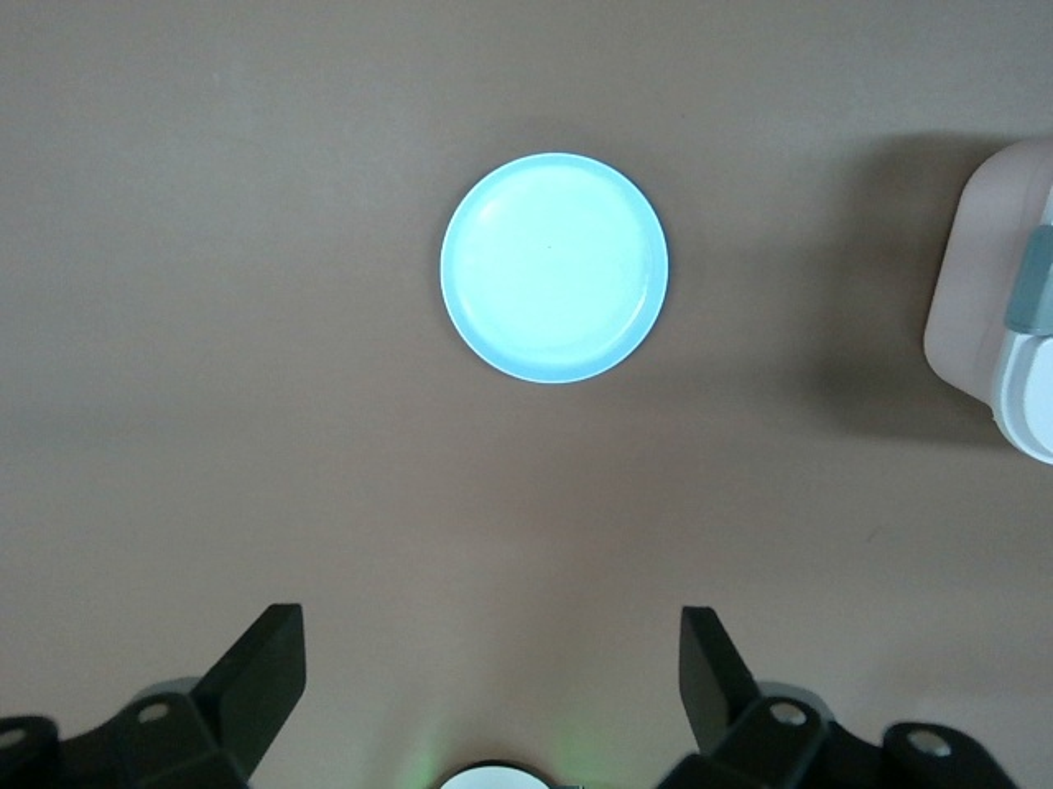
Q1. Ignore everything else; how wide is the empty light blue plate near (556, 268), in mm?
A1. I'd estimate 187 mm.

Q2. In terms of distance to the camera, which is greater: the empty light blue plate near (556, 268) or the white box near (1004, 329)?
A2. The empty light blue plate is the more distant one.

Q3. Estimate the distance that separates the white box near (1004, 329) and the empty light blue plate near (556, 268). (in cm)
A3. Roughly 32.0 cm in a straight line.

